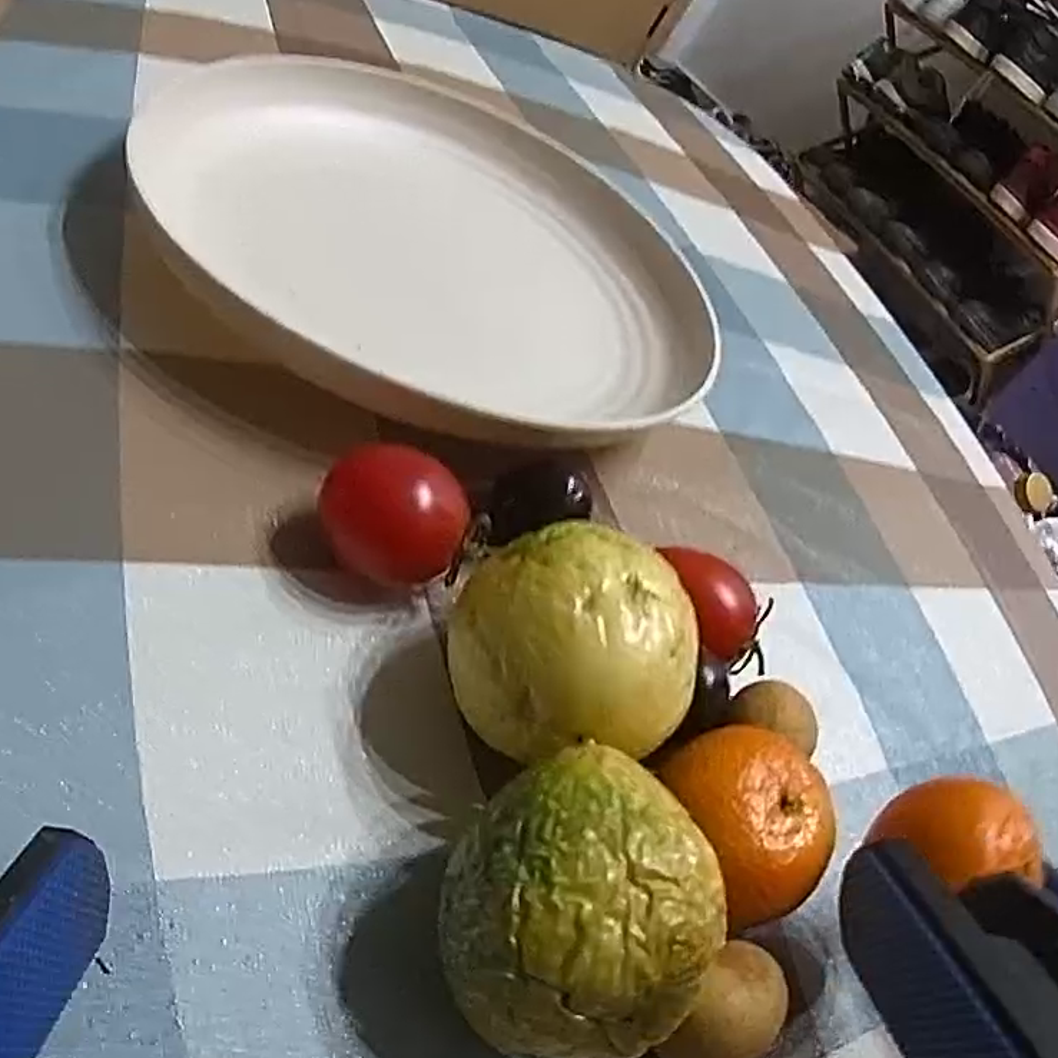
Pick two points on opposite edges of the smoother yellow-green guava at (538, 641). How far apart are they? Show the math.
True size: about 5.5 cm
Edge pixels: (445, 645), (699, 635)
Size in the image = sqrt((699 - 445)^2 + (645 - 635)^2) = 254 px
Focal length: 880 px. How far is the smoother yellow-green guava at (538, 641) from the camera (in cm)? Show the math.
Depth = focal length * true size / size in the image = 880 * 5.5 / 254 = 19.1 cm
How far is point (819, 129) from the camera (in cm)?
236.5
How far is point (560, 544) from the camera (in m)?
0.187
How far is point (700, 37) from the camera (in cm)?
285.0
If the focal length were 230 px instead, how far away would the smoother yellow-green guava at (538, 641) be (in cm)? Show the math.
Depth = focal length * true size / size in the image = 230 * 5.5 / 254 = 5.0 cm
